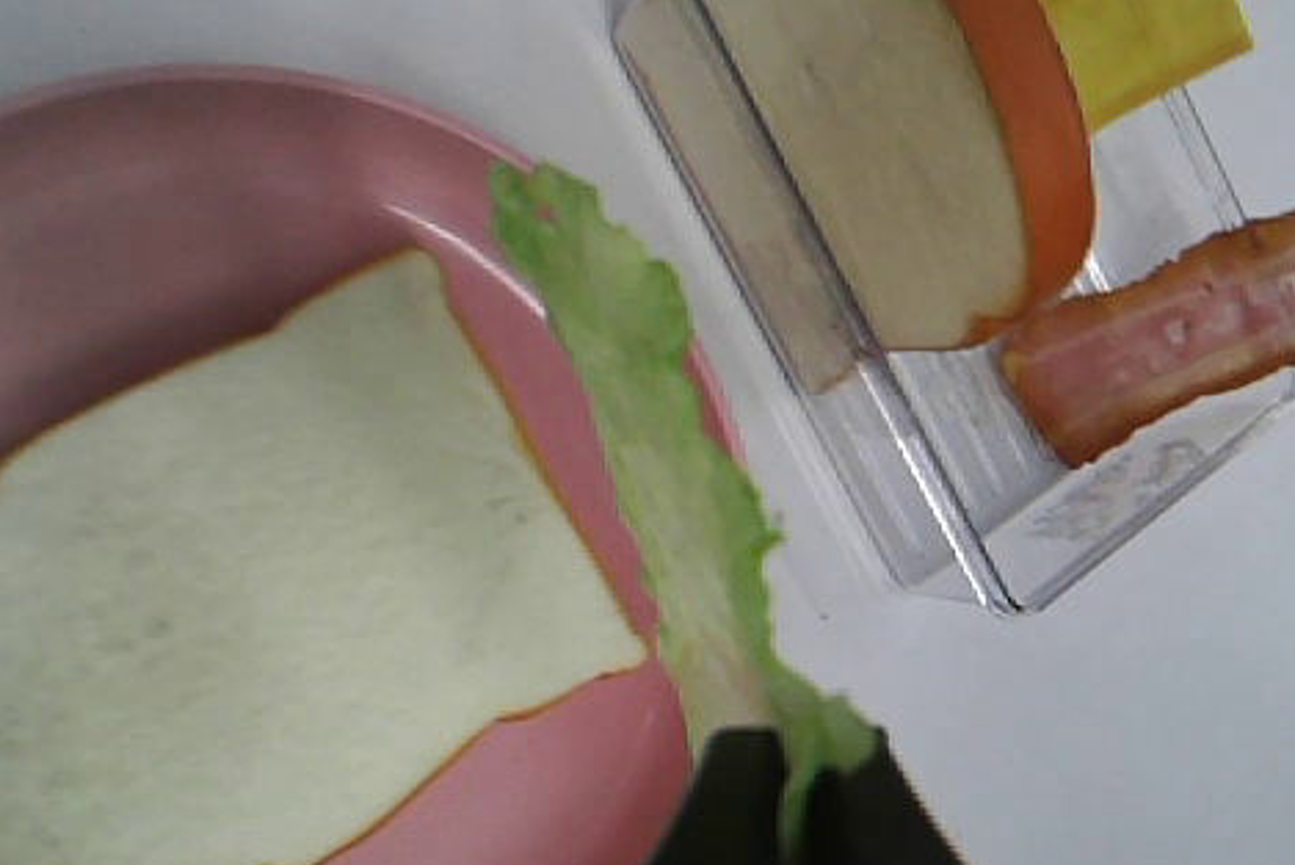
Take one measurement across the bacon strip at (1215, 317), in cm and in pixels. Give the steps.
Actual size ≈ 4.2 cm
Edges: (1188, 252), (1242, 382)
Apparent size = √((1242 - 1188)² + (382 - 252)²) = 141 px
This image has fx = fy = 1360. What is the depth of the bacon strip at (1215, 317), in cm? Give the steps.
Distance = focal length · actual size / apparent size = 1360 · 4.2 / 141 = 40.5 cm
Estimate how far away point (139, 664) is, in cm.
26.1
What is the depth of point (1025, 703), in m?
0.395
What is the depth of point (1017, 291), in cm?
26.2
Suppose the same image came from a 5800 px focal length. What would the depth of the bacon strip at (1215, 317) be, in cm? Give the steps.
Distance = focal length · actual size / apparent size = 5800 · 4.2 / 141 = 172.8 cm
